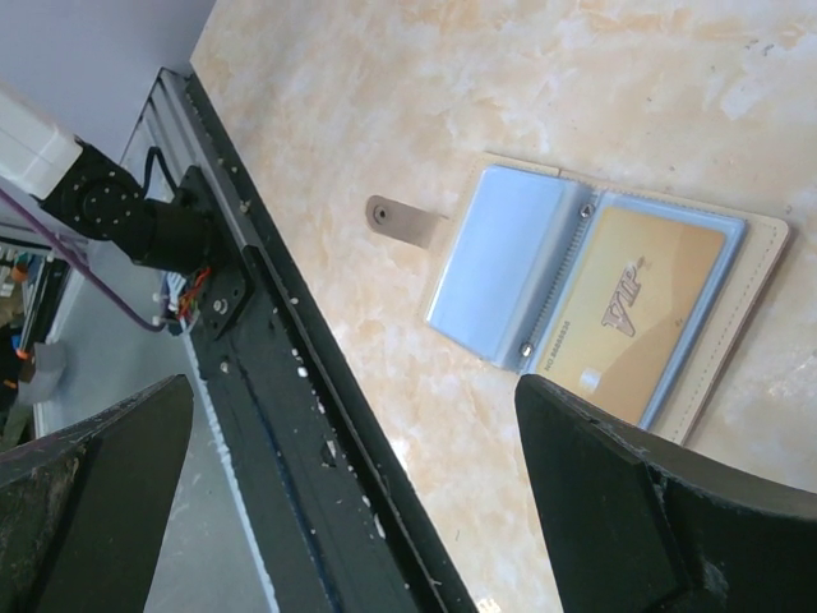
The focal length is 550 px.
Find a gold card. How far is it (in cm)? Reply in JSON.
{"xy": [644, 268], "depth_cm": 23.2}
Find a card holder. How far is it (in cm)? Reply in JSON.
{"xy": [595, 290], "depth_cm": 24.7}
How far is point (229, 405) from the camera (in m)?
0.464
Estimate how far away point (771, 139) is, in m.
0.213
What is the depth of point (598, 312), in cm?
24.5
